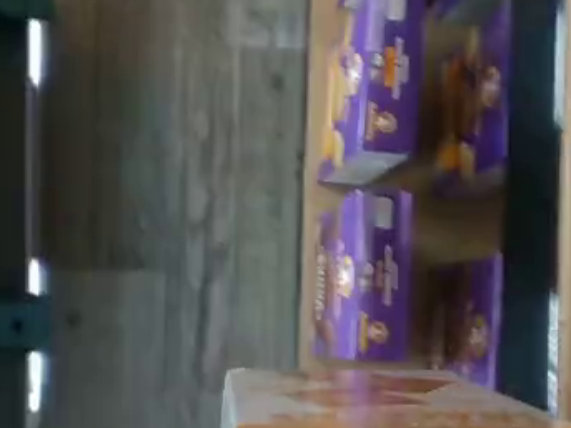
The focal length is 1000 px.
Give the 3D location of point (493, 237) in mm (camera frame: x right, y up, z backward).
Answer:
(217, -25, -1052)

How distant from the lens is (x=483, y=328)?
2.824 feet

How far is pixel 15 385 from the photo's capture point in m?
0.72

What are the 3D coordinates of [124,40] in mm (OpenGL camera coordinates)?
(-176, 187, -1103)

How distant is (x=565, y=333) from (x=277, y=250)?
74.4cm

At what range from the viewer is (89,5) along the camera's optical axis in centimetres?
110.2

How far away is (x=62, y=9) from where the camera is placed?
1097 mm

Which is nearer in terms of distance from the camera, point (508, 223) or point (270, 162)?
point (508, 223)

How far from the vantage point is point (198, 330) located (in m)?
1.08

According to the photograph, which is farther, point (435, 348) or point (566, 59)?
point (435, 348)

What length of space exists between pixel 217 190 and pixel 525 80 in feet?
2.31

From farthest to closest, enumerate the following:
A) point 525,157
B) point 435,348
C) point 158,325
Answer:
point 158,325
point 435,348
point 525,157

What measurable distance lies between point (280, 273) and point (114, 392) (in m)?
0.22

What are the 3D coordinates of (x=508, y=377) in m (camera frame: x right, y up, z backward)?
(0.092, -0.067, -0.413)

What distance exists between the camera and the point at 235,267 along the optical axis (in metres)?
1.09

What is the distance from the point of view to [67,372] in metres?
1.05

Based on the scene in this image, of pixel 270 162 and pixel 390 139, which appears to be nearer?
pixel 390 139

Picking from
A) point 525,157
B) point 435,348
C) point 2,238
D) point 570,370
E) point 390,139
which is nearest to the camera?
point 570,370

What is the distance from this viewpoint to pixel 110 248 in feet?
3.53

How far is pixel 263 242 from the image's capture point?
1.10 metres

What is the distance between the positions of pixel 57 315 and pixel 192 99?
27.7 centimetres

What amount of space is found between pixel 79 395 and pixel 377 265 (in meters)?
0.40

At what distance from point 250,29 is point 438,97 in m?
0.23
